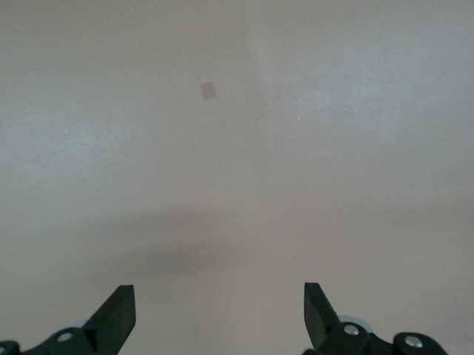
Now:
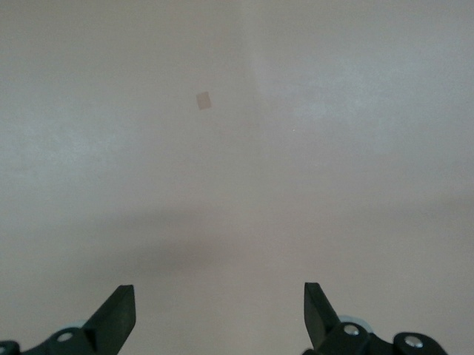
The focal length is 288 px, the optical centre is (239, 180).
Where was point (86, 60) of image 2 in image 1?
[92, 52]
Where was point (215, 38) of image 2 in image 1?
[219, 28]
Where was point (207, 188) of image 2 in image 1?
[212, 178]
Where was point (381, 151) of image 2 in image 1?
[387, 139]
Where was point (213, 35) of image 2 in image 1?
[217, 25]
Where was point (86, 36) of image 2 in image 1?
[92, 28]
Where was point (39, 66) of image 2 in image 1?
[47, 59]
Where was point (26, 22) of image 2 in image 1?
[34, 16]
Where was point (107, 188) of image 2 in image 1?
[114, 178]
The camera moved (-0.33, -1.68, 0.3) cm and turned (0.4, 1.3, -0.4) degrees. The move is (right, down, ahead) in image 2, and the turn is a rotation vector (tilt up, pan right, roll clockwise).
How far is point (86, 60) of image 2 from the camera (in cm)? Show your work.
Same point in image 1: (92, 52)
Lens distortion: small
Corrected for the turn = (92, 52) rotated by (-0.4, -1.3, 0.4) degrees = (85, 52)
Shift in y = 52 - 60 = -8 px, too small to triangulate
Depth by eye ≈ 53.5 cm
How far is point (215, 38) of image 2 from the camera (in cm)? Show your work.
Same point in image 1: (219, 28)
Lens distortion: small
Corrected for the turn = (219, 28) rotated by (-0.4, -1.3, 0.4) degrees = (214, 30)
Shift in y = 30 - 38 = -8 px, too small to triangulate
Depth by eye ≈ 52.4 cm
